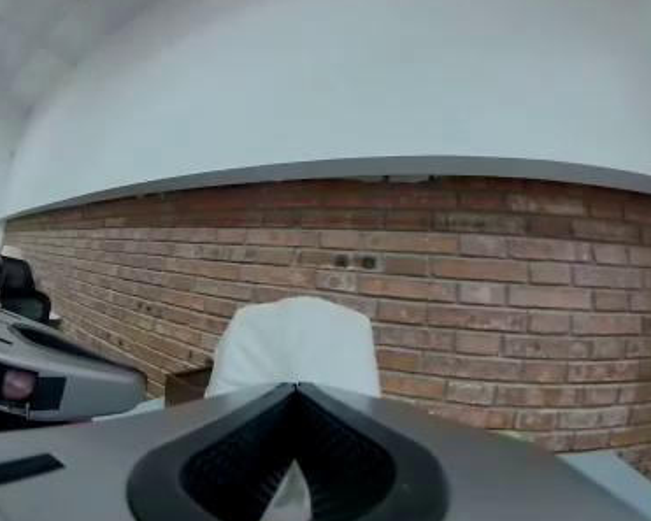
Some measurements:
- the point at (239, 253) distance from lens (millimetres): 799
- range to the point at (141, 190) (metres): 0.899
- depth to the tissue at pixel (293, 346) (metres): 0.120
